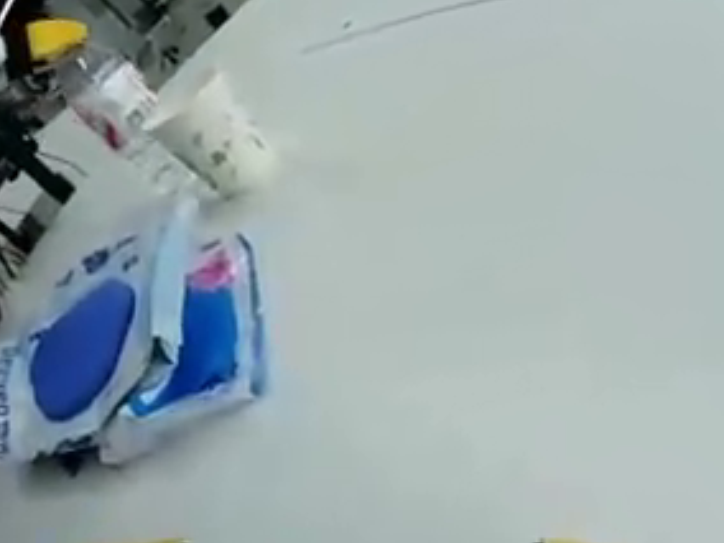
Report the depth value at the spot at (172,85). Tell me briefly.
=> Looking through the camera, the spot at (172,85) is about 33.8 inches away.
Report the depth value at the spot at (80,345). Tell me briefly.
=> Looking through the camera, the spot at (80,345) is about 11.3 inches away.
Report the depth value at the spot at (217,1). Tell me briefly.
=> Looking through the camera, the spot at (217,1) is about 167.8 inches away.
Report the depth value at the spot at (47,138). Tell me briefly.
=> Looking through the camera, the spot at (47,138) is about 82.0 inches away.
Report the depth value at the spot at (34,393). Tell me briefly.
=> Looking through the camera, the spot at (34,393) is about 11.8 inches away.
